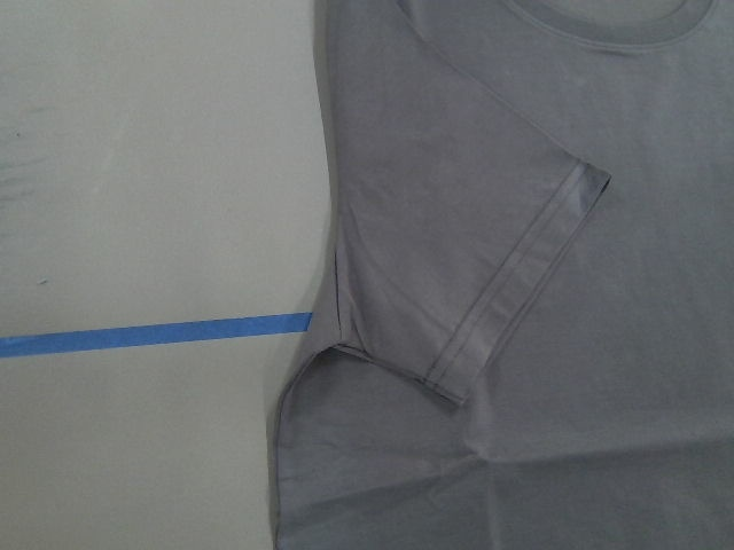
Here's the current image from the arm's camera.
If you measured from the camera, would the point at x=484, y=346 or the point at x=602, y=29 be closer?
The point at x=484, y=346

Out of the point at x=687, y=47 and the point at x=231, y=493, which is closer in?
The point at x=231, y=493

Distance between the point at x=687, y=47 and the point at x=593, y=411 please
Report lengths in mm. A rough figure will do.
About 267 millimeters

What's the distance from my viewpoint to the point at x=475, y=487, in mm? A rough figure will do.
About 275 millimeters

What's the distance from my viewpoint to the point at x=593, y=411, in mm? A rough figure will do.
About 295 millimeters

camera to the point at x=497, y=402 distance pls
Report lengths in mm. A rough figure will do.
About 288 millimeters

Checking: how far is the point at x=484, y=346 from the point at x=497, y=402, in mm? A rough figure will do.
About 31 millimeters

